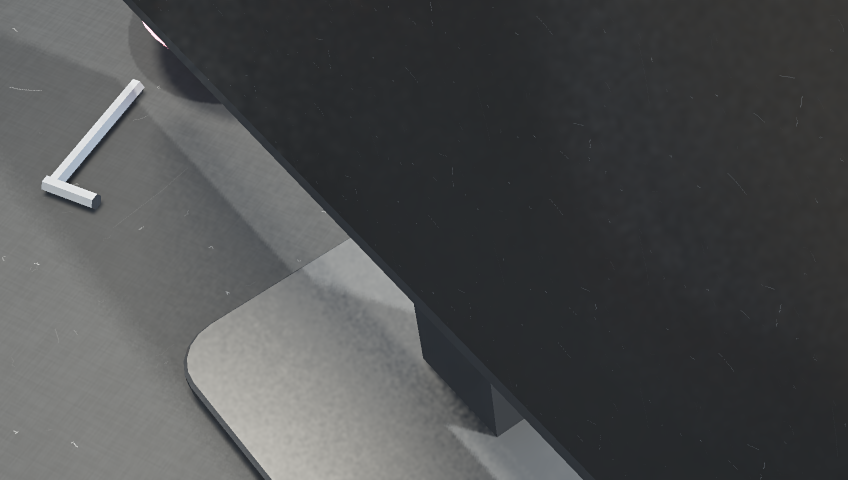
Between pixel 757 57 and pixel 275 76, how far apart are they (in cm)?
34.1

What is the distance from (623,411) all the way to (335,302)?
0.251 m

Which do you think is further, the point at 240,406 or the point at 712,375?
the point at 240,406

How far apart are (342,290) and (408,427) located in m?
0.085

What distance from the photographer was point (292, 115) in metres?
0.705

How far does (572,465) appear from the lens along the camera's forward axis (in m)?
0.644

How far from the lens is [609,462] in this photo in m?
0.607

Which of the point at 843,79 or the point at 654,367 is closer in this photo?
the point at 843,79

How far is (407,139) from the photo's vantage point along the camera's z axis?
1.986ft

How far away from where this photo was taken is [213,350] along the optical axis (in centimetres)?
78.3

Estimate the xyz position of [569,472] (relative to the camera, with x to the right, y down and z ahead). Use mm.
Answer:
(62, 99, 723)

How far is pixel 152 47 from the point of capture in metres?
0.932

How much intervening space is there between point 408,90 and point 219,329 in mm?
248

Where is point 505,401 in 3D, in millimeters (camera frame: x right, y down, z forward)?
(35, 69, 723)

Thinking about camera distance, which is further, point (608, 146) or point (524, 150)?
point (524, 150)

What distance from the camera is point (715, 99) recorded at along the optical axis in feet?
1.349

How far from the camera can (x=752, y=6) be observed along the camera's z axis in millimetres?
377
